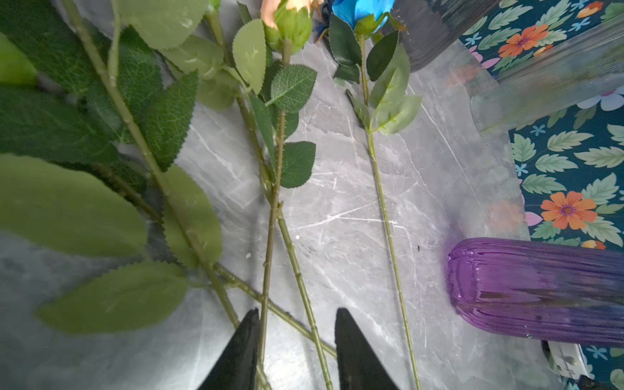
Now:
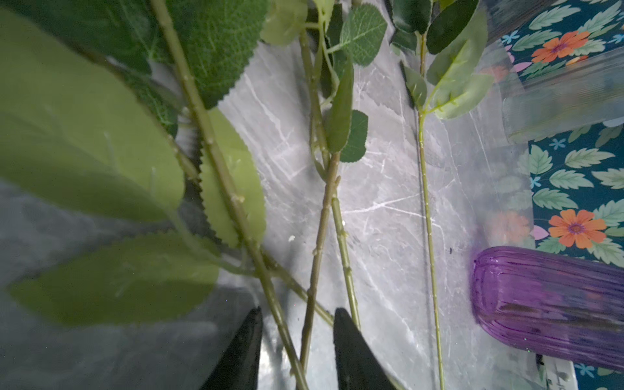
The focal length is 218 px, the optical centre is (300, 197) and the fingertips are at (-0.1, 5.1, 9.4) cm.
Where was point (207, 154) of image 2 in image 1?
[166, 203]
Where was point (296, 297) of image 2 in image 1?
[257, 302]
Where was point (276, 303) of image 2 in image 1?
[236, 308]
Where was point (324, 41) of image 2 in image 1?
[258, 99]
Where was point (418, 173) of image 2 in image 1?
[374, 183]
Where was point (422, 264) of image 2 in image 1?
[386, 264]
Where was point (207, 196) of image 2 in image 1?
[168, 233]
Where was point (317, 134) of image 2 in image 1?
[262, 170]
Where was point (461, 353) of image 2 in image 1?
[440, 343]
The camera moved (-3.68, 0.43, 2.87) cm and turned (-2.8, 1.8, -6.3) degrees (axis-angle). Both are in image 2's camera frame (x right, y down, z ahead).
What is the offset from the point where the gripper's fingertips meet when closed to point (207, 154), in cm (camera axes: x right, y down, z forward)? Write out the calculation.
In image 1: (166, 203)
Lens distortion: small
Corrected for the turn = (166, 203) rotated by (2.8, -1.8, 6.3) degrees = (157, 177)
Shift in x = 157 − 207 = -50 px
Pixels from centre = 157 − 300 = -143 px
Depth = (focal length × move right − pixels from centre × move ahead) / shift = (218 × (-3.68) − (-143) × 2.87) / (-50) = (-802.24 − (-410.41)) / (-50) = -391.83 / (-50) = 7.8 cm
Right of the camera ≈ -3.3 cm
Down from the camera ≈ -1.4 cm
From the fingertips = (right, down, depth) − fingertips = (-3.3, -1.4, 7.8) − (-0.1, 5.1, 9.4) = (-3.2, -6.5, -1.6) cm
Between the fingers? no
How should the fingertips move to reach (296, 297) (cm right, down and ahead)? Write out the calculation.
In image 1: (257, 302)
Lens distortion: small
Corrected for the turn = (257, 302) rotated by (2.8, -1.8, 6.3) degrees = (240, 284)
Shift in x = 240 − 296 = -56 px
Pixels from centre = 240 − 300 = -60 px
Depth = (focal length × move right − pixels from centre × move ahead) / shift = (218 × (-3.68) − (-60) × 2.87) / (-56) = (-802.24 − (-172.2)) / (-56) = -630.04 / (-56) = 11.3 cm
Right of the camera ≈ -0.2 cm
Down from the camera ≈ 4.8 cm
From the fingertips = (right, down, depth) − fingertips = (-0.2, 4.8, 11.3) − (-0.1, 5.1, 9.4) = (-0.1, -0.3, 1.9) cm
Between the fingers? no
